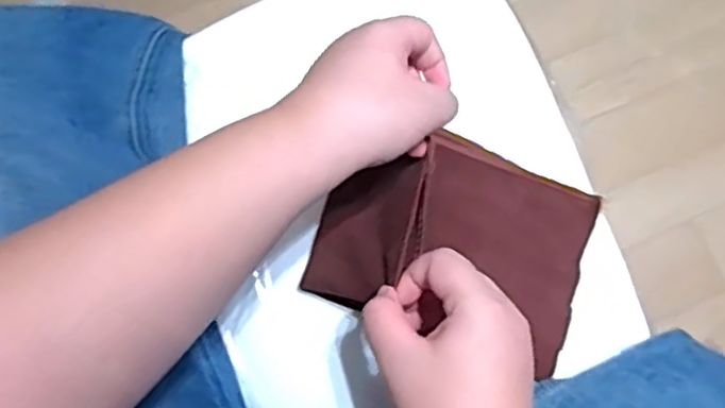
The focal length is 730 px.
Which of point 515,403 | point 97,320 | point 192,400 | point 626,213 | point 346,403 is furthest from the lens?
point 626,213

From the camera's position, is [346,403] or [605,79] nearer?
[346,403]

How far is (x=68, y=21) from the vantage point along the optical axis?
22.68 inches

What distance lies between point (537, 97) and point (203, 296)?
32.3 cm

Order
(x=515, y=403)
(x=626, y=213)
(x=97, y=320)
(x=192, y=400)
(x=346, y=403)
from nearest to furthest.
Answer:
(x=97, y=320), (x=515, y=403), (x=192, y=400), (x=346, y=403), (x=626, y=213)

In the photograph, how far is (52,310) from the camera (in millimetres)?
313

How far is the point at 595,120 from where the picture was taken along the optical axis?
3.558ft

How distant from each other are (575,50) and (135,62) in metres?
0.74

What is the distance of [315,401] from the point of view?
0.52 meters

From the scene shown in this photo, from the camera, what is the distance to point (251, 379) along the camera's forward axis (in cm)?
53.0

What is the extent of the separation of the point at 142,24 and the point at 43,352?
38.4 centimetres

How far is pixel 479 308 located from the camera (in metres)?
0.39

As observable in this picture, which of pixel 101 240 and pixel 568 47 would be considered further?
pixel 568 47

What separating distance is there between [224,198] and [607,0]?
0.94 meters

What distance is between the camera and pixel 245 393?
1.742 feet

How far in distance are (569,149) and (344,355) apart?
0.761 feet

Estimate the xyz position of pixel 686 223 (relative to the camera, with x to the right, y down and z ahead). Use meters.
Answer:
(0.466, 0.028, 1.045)

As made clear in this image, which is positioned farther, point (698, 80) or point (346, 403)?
point (698, 80)

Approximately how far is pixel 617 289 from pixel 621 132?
1.959 ft

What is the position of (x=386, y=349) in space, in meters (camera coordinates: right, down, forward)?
(0.013, 0.078, 0.392)

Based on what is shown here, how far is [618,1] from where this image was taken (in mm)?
1118

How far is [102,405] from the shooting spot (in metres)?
0.34

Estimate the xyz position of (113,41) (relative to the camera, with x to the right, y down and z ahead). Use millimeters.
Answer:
(-204, -133, 595)
